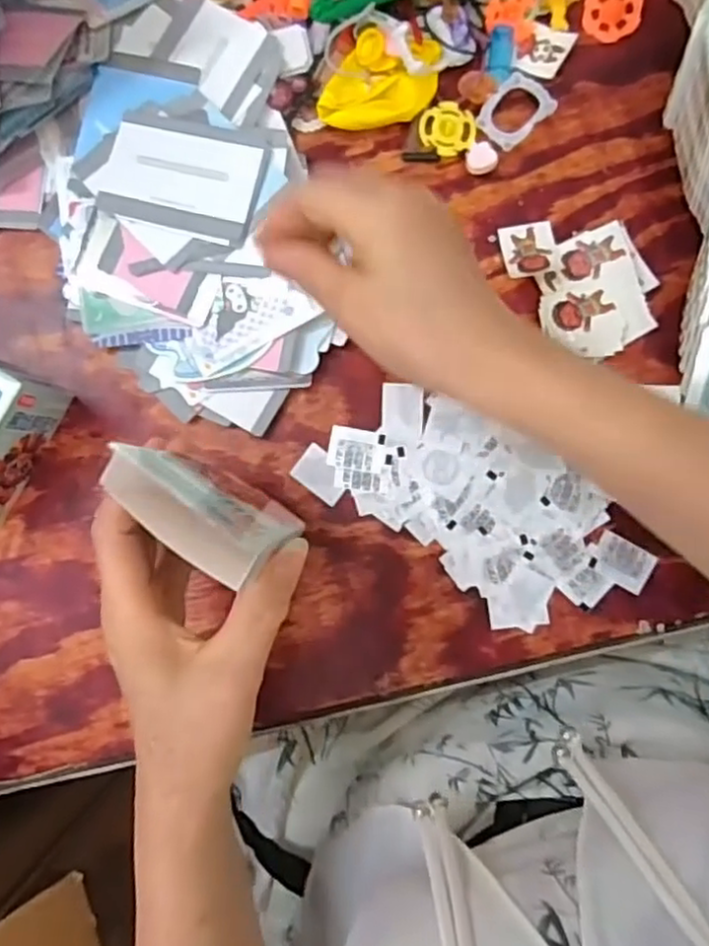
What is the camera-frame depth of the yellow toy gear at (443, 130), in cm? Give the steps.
Edge pixels: (417, 130), (477, 130)
Actual size across the line of sight ≈ 3.5 cm
Size in the image = 477 - 417 = 60 px
Focal length ≈ 680 px
Depth = focal length × actual size / size in the image = 680 × 3.5 / 60 = 39.7 cm
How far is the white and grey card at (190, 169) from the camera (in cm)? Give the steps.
Edge pixels: (91, 174), (252, 219)
Actual size across the line of sight ≈ 9.7 cm
Size in the image = √((252 - 91)² + (219 - 174)²) = 167 px
Depth = focal length × actual size / size in the image = 680 × 9.7 / 167 = 39.5 cm
